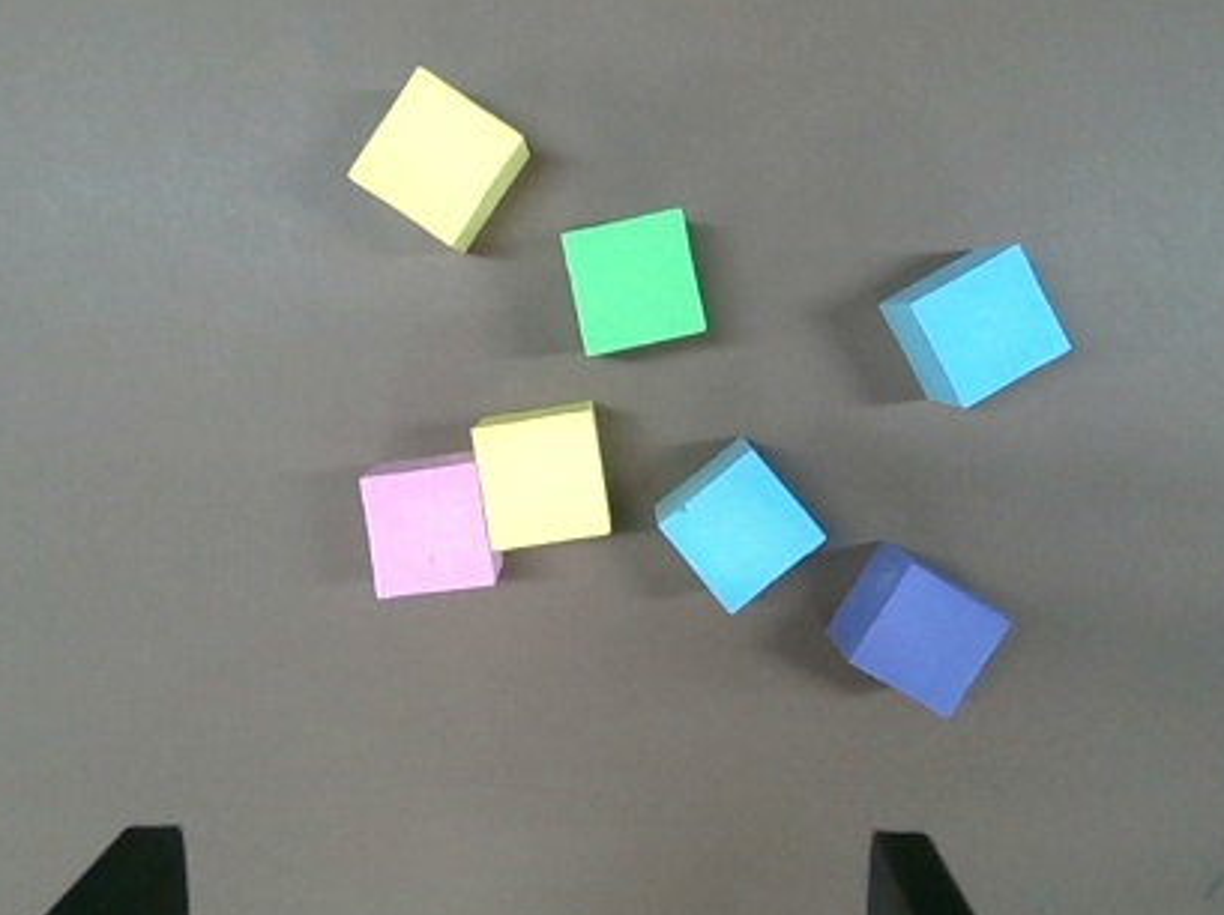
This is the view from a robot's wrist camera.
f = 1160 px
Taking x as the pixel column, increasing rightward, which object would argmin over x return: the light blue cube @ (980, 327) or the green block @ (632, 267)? the green block
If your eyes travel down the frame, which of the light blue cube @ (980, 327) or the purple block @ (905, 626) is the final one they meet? the purple block
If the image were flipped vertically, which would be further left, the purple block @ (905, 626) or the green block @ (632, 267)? the green block
